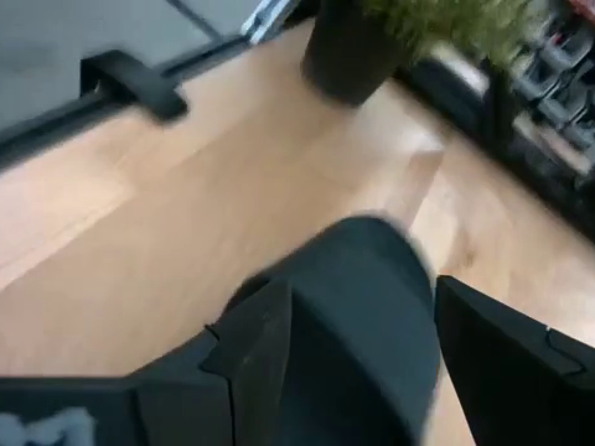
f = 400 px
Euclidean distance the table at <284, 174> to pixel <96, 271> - 4.9 inches
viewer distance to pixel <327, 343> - 5.8 inches
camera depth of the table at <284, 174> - 10.2 inches
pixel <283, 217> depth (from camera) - 9.4 inches
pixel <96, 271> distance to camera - 7.1 inches
